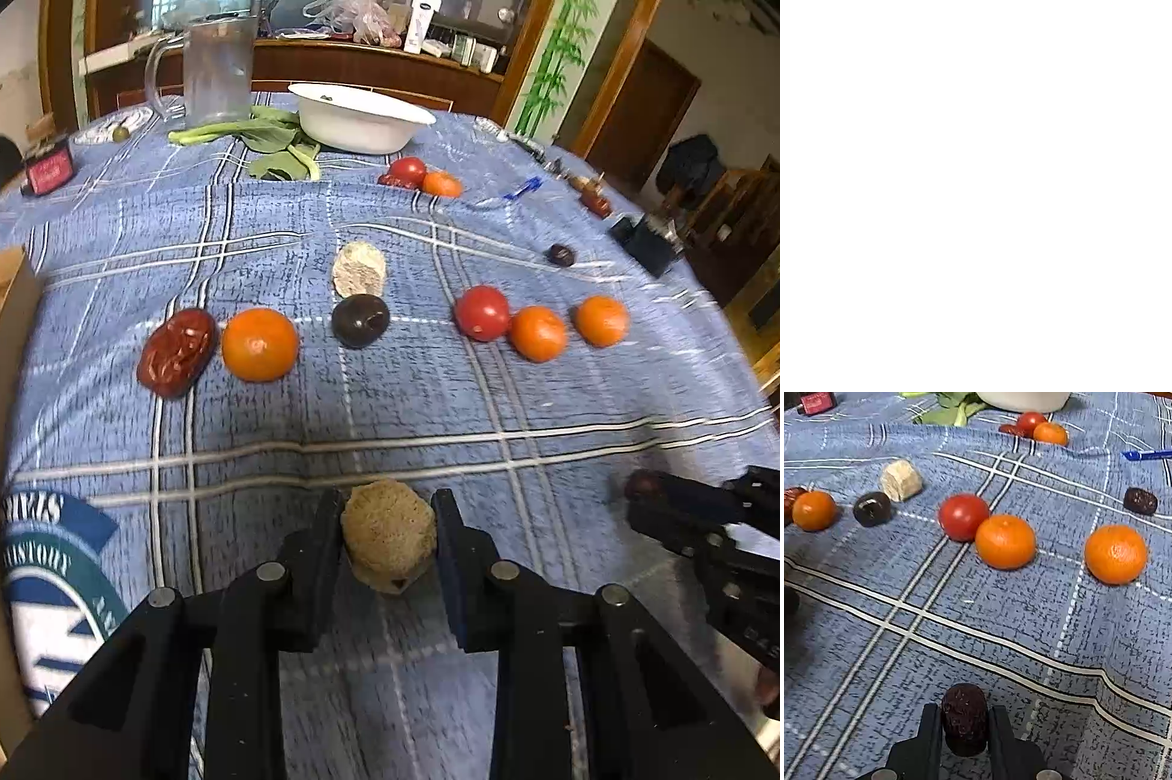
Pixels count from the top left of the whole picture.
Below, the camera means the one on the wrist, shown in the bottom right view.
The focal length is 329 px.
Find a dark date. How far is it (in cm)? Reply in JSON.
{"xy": [964, 725], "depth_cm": 11.2}
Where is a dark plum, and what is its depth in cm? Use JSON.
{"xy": [872, 509], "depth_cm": 20.9}
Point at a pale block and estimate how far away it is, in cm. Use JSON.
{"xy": [901, 479], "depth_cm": 21.4}
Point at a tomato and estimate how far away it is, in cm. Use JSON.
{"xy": [964, 517], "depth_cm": 18.5}
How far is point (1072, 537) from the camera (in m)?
0.195
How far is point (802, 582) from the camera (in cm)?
19.4
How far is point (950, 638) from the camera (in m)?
0.162
